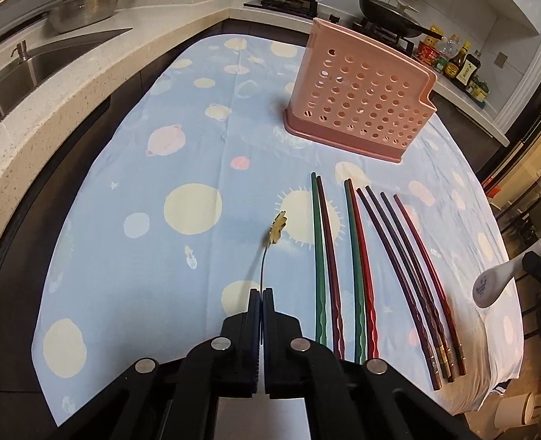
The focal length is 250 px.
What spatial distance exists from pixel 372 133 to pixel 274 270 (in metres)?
0.221

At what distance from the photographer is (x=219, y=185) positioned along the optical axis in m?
0.225

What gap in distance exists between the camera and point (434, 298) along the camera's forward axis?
214mm

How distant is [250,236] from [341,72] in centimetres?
19.7

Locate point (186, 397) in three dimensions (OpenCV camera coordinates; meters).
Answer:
(-0.022, 0.047, 0.050)

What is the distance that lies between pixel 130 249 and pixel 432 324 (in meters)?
0.290

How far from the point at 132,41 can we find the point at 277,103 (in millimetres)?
276

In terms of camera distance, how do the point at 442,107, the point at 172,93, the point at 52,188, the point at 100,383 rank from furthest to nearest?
the point at 442,107 → the point at 172,93 → the point at 52,188 → the point at 100,383

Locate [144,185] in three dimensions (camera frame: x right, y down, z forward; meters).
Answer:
(-0.117, -0.033, 0.207)

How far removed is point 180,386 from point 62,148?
0.277m

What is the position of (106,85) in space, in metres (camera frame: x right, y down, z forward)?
(-0.209, -0.178, 0.230)

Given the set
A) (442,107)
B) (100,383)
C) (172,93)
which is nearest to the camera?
(100,383)

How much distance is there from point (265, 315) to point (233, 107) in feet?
0.922

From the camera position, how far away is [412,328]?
19.0cm

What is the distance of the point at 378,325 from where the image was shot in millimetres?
186

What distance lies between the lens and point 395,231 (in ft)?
0.824

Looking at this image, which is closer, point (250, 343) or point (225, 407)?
point (250, 343)

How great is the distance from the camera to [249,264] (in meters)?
0.191

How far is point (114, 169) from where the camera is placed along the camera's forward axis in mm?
210

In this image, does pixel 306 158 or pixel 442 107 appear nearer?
pixel 306 158

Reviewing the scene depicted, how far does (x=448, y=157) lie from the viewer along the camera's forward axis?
0.412 meters

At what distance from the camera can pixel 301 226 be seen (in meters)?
0.223

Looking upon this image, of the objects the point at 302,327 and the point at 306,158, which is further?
the point at 306,158
